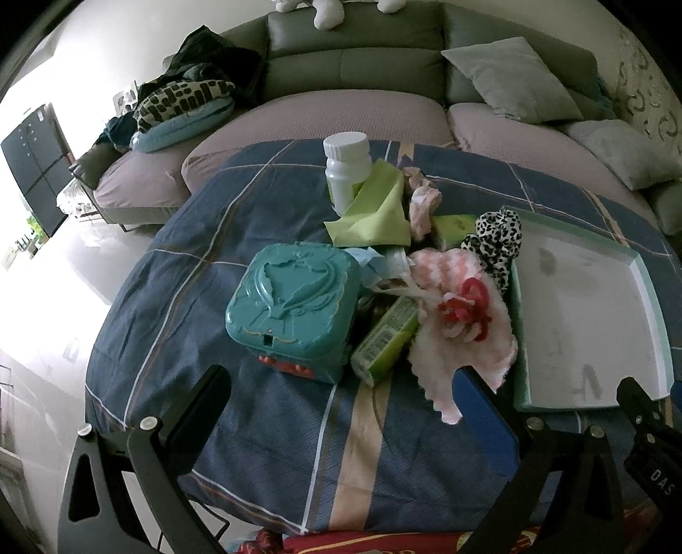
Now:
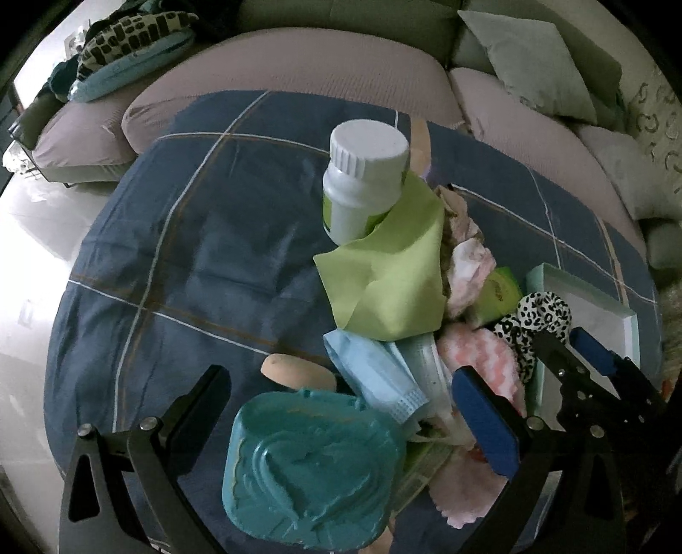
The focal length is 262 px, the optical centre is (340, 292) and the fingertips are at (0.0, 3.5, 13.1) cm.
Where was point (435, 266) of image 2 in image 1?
[397, 204]
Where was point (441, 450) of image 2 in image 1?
[406, 308]
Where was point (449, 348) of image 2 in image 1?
[416, 255]
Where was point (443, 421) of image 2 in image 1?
[403, 279]
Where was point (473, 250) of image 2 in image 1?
[424, 191]
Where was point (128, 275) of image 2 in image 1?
[196, 241]
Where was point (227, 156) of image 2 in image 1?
[268, 176]
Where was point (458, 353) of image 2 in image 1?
[424, 256]
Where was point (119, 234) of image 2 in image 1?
[191, 220]
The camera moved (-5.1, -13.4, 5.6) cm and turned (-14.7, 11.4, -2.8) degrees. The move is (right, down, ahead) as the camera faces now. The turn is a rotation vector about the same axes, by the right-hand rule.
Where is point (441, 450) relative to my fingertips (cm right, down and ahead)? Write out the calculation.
In image 1: (406, 308)
Lens distortion: too large to triangulate
Depth ~ 13.2 cm
Right of the camera ~ 6.3 cm
Down from the camera ~ 9.8 cm
From the fingertips = (right, down, depth) - fingertips = (6.3, 9.8, 13.2) - (0.0, 3.5, 13.1) = (6.3, 6.3, 0.1) cm
Is that point where the fingertips would close? no
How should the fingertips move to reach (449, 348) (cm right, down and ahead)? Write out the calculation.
In image 1: (416, 255)
Lens distortion: small
With the camera's turn undone = (416, 255) rotated by (14.7, -11.4, 2.8) degrees = (368, 188)
Parallax in y = 188 - 348 = -160 px
Pixels from centre = 188 - 292 = -104 px
Depth = (focal length * move down - pixels from centre * move ahead) / parallax = (262 * (-13.4) - (-104) * 5.6) / (-160) = (-3510.8 - (-582.4)) / (-160) = -2928.4 / (-160) = 18.3 cm
Right of the camera ~ 8.2 cm
Down from the camera ~ 4.2 cm
From the fingertips = (right, down, depth) - fingertips = (8.2, 4.2, 18.3) - (0.0, 3.5, 13.1) = (8.2, 0.7, 5.2) cm
Is that point where the fingertips would close? no
